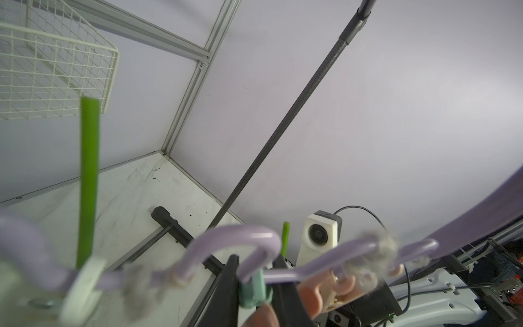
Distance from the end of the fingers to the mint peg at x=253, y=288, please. 2 centimeters
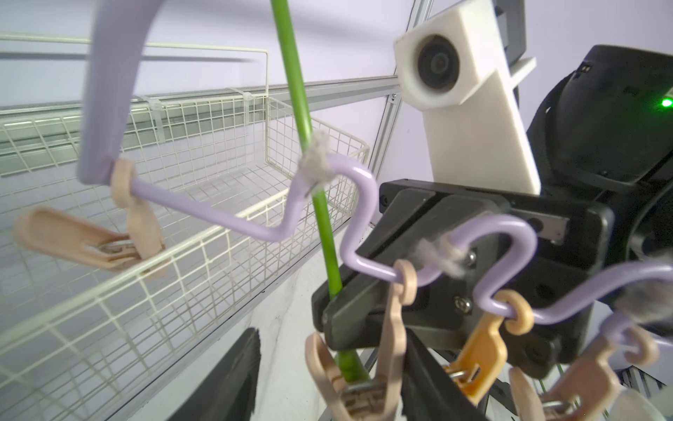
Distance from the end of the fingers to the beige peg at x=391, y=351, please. 3 centimeters
